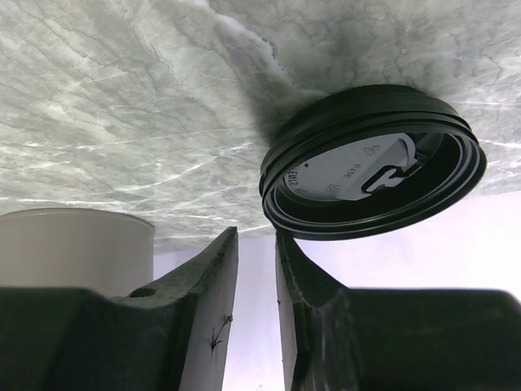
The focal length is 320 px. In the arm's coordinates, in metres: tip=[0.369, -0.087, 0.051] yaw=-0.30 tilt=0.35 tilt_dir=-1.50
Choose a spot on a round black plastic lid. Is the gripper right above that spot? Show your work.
Round black plastic lid: at (373, 159)
Spot straight below the gripper: (246, 161)
Gap right in the picture ≈ 0.056 m
Gap up in the picture ≈ 0.019 m
Picture right, in the arm's axes = (cos(yaw), sin(yaw)) = (cos(-0.30), sin(-0.30)) = (0.955, -0.296)
Picture up, in the arm's axes = (-sin(yaw), cos(yaw)) = (0.296, 0.955)
Move = gap right · picture right + gap up · picture up = 0.056 · (0.955, -0.296) + 0.019 · (0.296, 0.955) = (0.059, 0.002) m
Goal = tip + move = (0.369, -0.087) + (0.059, 0.002) = (0.428, -0.085) m
Distance to move = √(0.059² + 0.002²) = 0.059 m
Lined up (within 0.02 m)? 0.059 ≥ 0.02, so no
